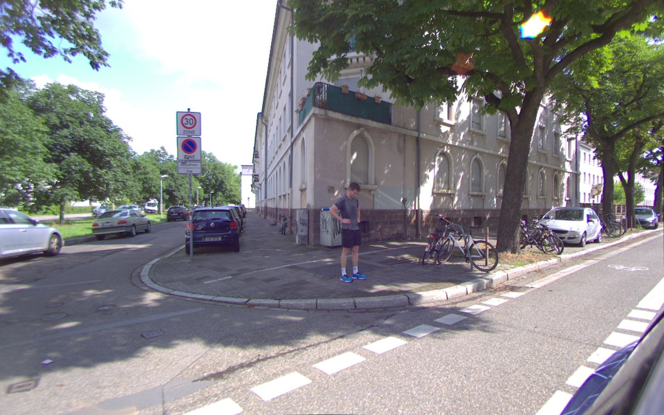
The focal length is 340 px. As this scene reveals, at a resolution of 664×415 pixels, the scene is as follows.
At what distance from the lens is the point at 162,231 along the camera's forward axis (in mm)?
20824

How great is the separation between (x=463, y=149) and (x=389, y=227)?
633 cm

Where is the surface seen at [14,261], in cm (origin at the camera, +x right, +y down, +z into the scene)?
(-831, 149, 910)

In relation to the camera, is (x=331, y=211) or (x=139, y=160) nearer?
(x=331, y=211)

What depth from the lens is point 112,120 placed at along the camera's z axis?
24.5 meters

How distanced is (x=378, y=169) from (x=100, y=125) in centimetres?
2143

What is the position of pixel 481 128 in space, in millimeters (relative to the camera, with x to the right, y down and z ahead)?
(7726, -3602, 17227)

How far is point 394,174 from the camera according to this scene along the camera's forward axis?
12895 mm

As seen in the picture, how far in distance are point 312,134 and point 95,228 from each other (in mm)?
12633

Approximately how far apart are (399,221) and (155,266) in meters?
8.37

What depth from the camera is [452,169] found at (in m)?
15.6

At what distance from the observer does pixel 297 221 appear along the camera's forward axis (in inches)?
441

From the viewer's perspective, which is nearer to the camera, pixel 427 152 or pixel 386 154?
pixel 386 154

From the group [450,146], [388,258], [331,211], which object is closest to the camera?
[331,211]

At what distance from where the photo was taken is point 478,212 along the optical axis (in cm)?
1700

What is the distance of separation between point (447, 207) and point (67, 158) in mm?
21470

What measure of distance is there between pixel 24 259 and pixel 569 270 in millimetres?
14241

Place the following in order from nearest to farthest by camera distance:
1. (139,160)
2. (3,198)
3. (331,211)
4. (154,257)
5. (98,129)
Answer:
1. (331,211)
2. (154,257)
3. (3,198)
4. (98,129)
5. (139,160)

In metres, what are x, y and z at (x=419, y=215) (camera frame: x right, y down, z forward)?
(3.67, 0.47, 13.73)

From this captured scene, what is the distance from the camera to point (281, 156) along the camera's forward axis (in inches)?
785

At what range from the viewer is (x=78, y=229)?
1907cm

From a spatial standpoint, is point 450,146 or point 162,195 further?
point 162,195

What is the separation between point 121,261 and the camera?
9.08 meters
